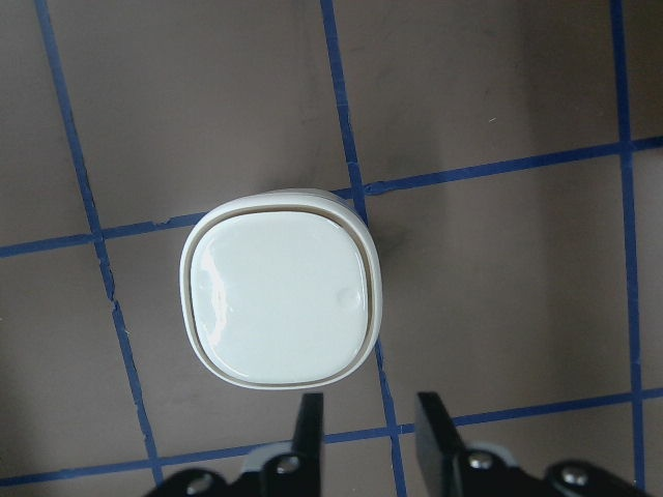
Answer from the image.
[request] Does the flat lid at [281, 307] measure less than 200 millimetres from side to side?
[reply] yes
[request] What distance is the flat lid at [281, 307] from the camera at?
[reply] 0.308 metres
